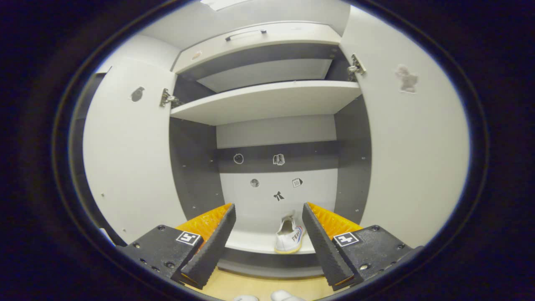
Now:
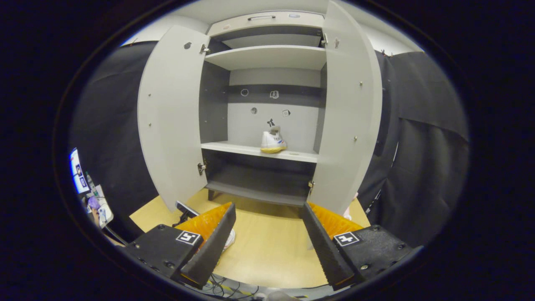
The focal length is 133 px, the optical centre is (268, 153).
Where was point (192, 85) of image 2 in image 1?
[158, 166]
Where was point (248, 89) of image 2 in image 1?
[243, 153]
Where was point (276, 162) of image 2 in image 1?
hidden
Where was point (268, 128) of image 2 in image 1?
[276, 203]
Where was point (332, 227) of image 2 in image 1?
on the gripper
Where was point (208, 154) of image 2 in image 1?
hidden
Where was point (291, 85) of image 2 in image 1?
[300, 142]
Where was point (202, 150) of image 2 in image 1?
hidden
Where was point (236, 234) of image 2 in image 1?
out of view
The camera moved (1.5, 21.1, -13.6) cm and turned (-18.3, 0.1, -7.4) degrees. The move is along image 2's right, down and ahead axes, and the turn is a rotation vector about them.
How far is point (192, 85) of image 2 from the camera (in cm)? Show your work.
Same point in image 1: (158, 166)
Lens distortion: too large to triangulate
Depth by eye ≈ 37.1 cm
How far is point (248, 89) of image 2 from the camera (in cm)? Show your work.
Same point in image 1: (243, 153)
Lens distortion: too large to triangulate
Depth by eye ≈ 63.0 cm
